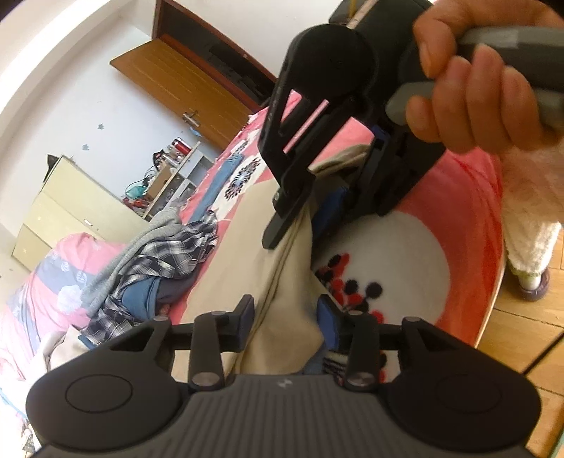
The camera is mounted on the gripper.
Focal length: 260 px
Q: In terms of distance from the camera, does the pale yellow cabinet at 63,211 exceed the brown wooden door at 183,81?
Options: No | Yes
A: No
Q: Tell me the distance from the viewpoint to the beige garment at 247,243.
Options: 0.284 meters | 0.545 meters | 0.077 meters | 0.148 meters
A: 0.284 meters
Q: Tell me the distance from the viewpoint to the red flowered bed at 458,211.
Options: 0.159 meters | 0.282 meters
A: 0.159 meters
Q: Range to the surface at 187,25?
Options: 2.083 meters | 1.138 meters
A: 2.083 meters
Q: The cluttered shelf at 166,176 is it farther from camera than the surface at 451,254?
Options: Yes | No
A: Yes
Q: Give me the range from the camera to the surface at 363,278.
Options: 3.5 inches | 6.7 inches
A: 6.7 inches
